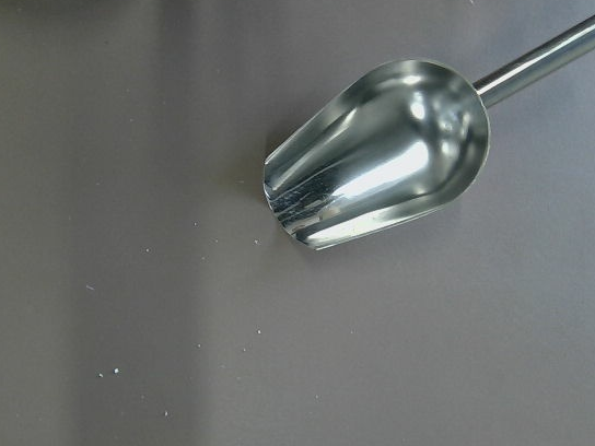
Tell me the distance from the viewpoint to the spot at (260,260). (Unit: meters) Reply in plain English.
The spot at (260,260) sits 0.353m from the camera.

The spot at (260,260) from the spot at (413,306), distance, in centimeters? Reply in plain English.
As the crow flies, the spot at (260,260) to the spot at (413,306) is 11.3cm.

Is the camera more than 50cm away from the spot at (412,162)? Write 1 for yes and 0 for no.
0

